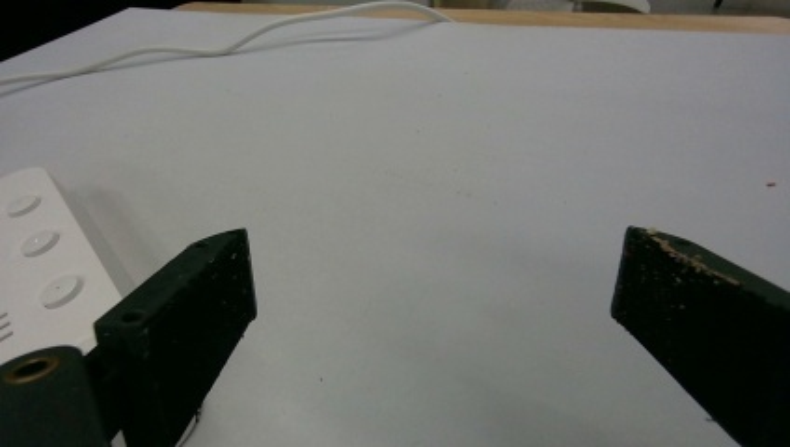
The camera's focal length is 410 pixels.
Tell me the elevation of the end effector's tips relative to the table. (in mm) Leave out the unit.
59

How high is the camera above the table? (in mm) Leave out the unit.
143

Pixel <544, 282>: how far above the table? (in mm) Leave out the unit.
0

